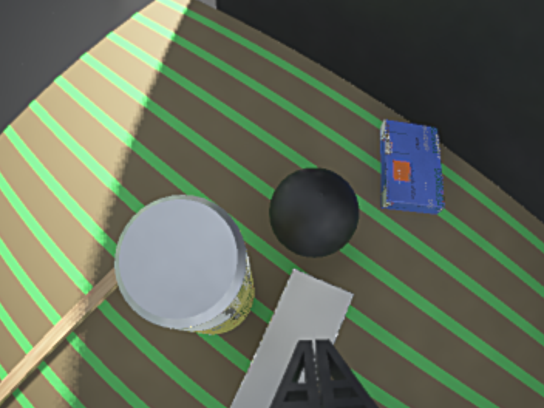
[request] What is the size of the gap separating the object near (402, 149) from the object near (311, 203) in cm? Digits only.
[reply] 3
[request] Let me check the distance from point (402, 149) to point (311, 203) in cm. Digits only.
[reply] 12
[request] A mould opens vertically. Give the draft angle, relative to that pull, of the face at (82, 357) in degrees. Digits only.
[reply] 90
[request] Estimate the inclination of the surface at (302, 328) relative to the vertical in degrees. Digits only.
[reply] 90
